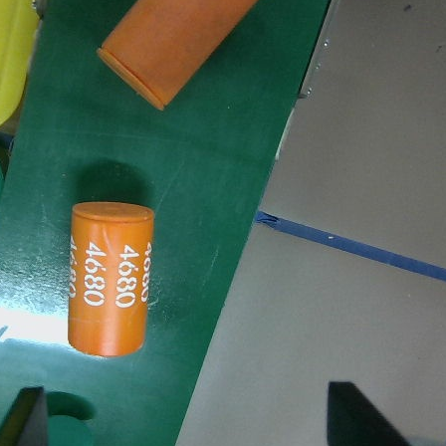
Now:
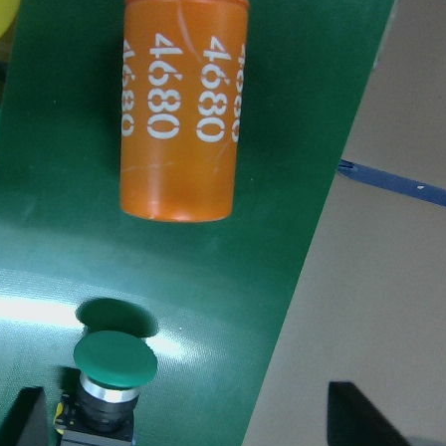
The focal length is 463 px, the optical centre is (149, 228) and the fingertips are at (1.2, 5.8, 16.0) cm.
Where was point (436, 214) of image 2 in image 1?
[343, 258]
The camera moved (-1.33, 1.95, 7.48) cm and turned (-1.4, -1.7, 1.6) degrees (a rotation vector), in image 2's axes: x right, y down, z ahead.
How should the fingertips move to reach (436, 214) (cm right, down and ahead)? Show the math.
Match in image 1: (343, 258)
Lens distortion: small
Corrected for the turn = (343, 258) rotated by (1.4, 1.7, -1.6) degrees = (360, 241)
Shift in x = 360 - 436 = -76 px
Pixels from centre = 360 - 149 = 211 px
Depth = (focal length * move right - pixels from centre * move ahead) / shift = (463 * (-1.33) - 211 * 7.48) / (-76) = (-615.79 - 1578.28) / (-76) = -2194.07 / (-76) = 28.9 cm
Right of the camera = (x - centre x) * depth / focal length = (436 - 149) * 28.9 / 463 = 17.9 cm
Down from the camera = (y - centre y) * depth / focal length = (214 - 228) * 28.9 / 463 = -0.9 cm
Offset = (right, down, depth) - fingertips = (17.9, -0.9, 28.9) - (1.2, 5.8, 16.0) = (16.7, -6.7, 12.9) cm
Between the fingers? no
